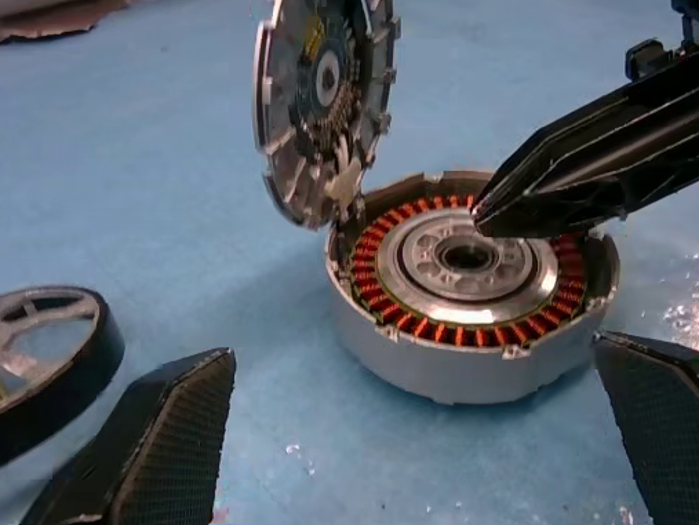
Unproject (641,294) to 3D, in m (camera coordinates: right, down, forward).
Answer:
(0.115, 0.013, 0.209)

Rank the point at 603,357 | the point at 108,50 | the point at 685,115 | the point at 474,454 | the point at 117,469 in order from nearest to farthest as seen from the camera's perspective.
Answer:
1. the point at 117,469
2. the point at 603,357
3. the point at 685,115
4. the point at 474,454
5. the point at 108,50

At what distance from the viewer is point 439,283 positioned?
0.560 feet

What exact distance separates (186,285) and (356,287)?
0.084 m

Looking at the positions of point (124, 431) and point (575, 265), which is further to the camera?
point (575, 265)

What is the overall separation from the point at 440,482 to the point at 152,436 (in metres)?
0.108

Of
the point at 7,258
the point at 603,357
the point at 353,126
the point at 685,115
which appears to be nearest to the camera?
the point at 603,357

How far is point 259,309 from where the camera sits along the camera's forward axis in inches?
8.31

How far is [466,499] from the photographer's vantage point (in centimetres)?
15.1

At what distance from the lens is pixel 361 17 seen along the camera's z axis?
0.176m

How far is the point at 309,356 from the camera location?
19.3 centimetres

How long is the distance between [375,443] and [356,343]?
3.1 centimetres

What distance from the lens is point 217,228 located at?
0.254m

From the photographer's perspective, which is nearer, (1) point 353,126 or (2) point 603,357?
(2) point 603,357

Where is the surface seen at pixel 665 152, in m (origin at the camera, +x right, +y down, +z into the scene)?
(0.080, -0.028, 0.136)

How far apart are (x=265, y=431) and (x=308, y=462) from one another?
1.8 cm

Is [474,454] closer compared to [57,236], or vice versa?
[474,454]

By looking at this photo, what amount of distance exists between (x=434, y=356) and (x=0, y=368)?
0.396 ft

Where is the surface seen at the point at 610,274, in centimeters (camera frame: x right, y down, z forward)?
(8.1, 0.4, 16.7)

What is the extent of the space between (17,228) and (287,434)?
189mm

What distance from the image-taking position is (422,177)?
21.2 cm

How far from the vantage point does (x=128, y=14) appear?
1.586 ft

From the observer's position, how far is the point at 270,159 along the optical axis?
0.139 metres
